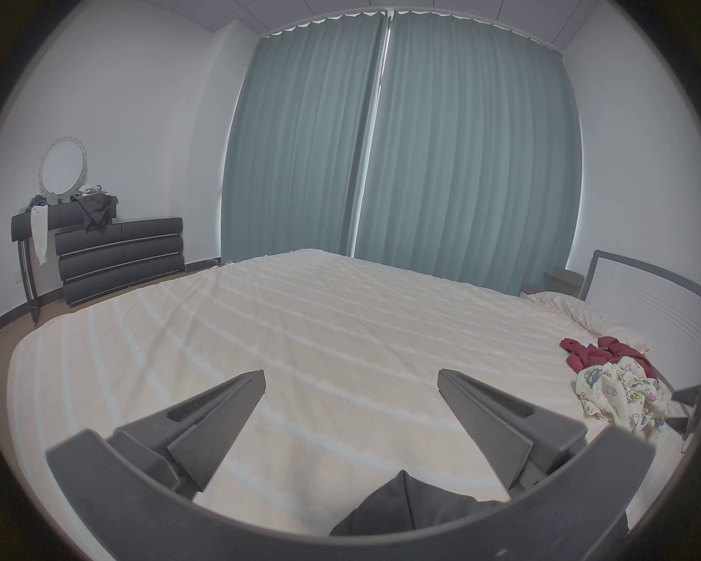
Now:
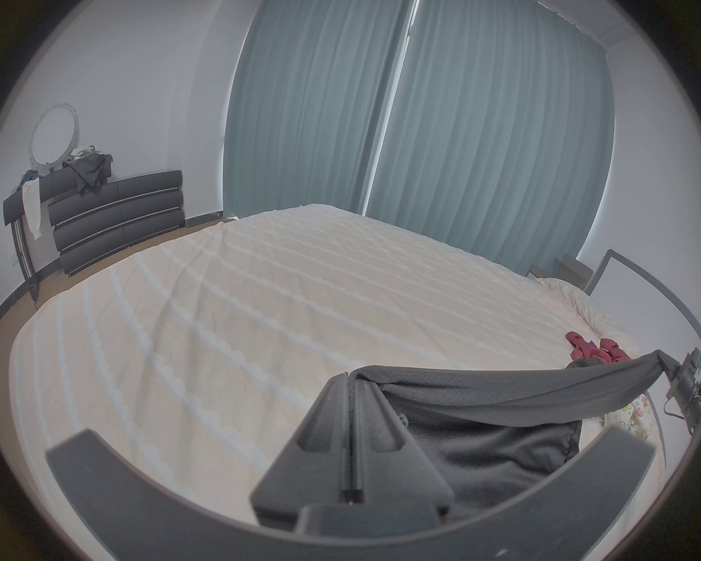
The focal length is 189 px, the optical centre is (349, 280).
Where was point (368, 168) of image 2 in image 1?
[353, 212]
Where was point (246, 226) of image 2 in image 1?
[238, 270]
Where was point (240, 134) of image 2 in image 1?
[236, 185]
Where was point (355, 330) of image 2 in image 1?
[327, 355]
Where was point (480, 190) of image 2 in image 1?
[459, 220]
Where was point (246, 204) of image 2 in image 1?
[243, 251]
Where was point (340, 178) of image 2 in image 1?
[328, 223]
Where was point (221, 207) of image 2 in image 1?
[219, 254]
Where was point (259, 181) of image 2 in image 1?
[254, 229]
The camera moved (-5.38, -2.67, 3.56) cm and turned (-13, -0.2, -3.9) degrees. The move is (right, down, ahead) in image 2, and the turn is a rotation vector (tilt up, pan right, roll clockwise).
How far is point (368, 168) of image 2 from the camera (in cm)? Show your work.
Same point in image 1: (353, 212)
Lens distortion: too large to triangulate
Estimated depth ≈ 121.9 cm
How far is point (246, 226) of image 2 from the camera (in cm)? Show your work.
Same point in image 1: (238, 270)
Lens distortion: too large to triangulate
Estimated depth ≈ 58.4 cm
